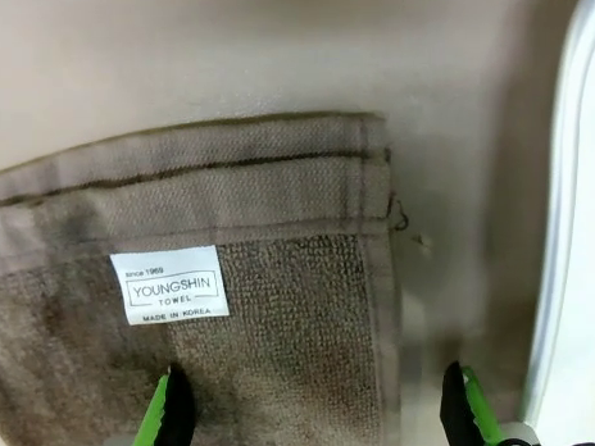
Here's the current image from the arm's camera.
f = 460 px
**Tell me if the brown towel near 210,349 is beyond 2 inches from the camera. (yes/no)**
Yes.

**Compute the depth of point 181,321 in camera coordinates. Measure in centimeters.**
13.1

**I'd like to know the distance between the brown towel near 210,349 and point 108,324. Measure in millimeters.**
33

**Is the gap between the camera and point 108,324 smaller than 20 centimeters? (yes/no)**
Yes.

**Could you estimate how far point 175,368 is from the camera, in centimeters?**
13.8

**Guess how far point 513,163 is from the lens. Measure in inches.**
4.8

